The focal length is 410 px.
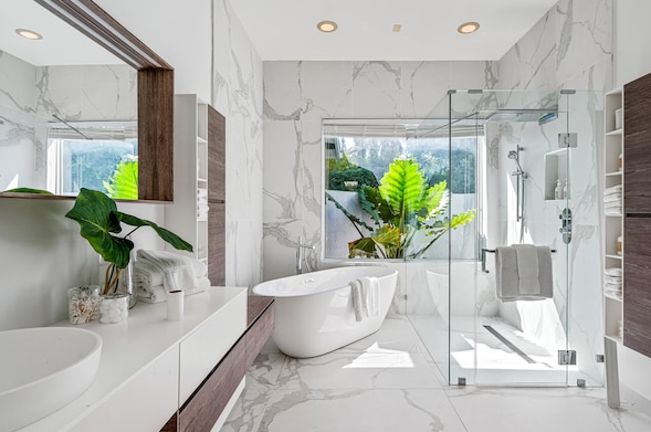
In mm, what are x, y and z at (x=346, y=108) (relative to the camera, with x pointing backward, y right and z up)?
(-4406, 229, 1166)

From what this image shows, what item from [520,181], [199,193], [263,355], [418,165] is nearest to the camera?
[199,193]

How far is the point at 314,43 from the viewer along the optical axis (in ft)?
12.6

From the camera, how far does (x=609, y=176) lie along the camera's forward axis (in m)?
2.28

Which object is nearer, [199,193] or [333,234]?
[199,193]

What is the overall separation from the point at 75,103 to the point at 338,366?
244 centimetres

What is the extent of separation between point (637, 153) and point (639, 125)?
0.14 metres

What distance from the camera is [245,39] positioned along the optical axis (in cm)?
364

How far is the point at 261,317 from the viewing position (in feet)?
7.18

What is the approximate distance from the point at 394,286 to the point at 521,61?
2.45 meters

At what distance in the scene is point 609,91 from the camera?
2.48m

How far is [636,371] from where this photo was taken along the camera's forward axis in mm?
2399

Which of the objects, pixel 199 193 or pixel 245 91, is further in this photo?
pixel 245 91

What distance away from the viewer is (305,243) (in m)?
4.41

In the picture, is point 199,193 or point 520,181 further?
point 520,181

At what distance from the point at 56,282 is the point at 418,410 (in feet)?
6.46

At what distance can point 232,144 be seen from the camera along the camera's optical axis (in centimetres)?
325

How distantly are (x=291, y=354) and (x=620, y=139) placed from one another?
2.60m

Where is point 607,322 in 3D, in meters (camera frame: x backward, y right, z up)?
(-2.34, 1.62, -0.61)

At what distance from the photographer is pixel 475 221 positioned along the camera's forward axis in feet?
8.93

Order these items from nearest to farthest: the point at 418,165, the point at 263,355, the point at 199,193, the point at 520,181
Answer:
the point at 199,193
the point at 520,181
the point at 263,355
the point at 418,165

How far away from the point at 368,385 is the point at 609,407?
142 cm

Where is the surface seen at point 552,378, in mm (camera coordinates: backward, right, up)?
(-2715, 1507, -1080)
